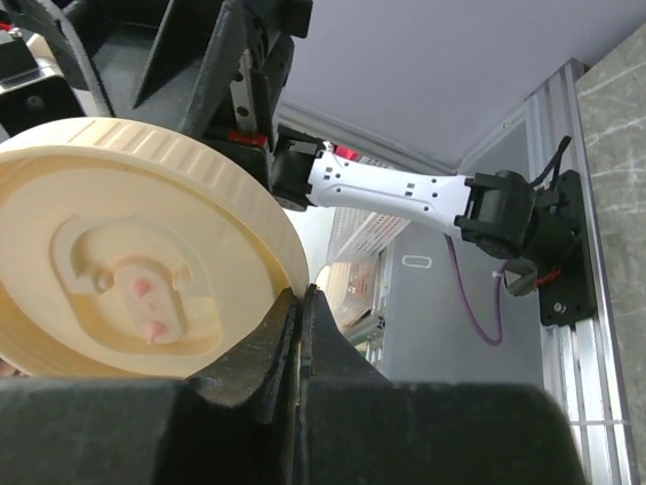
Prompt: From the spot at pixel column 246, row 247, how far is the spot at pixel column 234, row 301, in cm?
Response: 2.5 centimeters

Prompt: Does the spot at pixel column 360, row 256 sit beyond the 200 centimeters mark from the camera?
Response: No

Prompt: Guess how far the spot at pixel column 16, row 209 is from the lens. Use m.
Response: 0.135 meters

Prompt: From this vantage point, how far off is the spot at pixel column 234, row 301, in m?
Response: 0.153 meters

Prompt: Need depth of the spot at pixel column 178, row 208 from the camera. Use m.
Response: 0.132 meters

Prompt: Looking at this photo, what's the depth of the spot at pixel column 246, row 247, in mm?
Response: 137 millimeters

